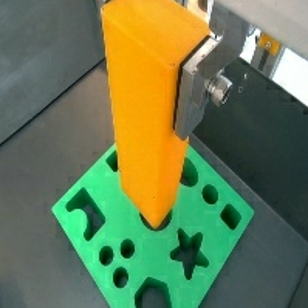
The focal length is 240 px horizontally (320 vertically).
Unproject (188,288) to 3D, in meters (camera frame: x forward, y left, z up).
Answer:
(0.340, -0.046, -0.138)

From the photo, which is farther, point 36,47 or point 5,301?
point 36,47

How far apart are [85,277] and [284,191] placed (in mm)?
345

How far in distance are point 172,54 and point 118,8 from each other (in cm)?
3.8

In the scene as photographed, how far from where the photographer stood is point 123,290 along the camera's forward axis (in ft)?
1.10

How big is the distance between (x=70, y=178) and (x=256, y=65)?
37.4 cm

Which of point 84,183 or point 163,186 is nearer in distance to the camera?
point 163,186

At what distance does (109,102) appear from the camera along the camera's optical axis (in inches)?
21.16

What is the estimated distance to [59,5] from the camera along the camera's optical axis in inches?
20.86

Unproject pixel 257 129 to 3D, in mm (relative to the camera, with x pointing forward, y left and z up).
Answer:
(415, -173, 32)

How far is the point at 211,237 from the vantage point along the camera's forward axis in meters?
0.37

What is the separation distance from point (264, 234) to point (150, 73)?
1.257 ft

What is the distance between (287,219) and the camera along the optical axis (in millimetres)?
437

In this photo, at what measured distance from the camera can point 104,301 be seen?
0.37 m

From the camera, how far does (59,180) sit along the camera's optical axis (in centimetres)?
45.3

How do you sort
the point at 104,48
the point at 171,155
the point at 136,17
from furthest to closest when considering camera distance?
the point at 104,48, the point at 171,155, the point at 136,17

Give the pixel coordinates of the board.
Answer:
[160, 228]

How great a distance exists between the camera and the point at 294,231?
0.43m
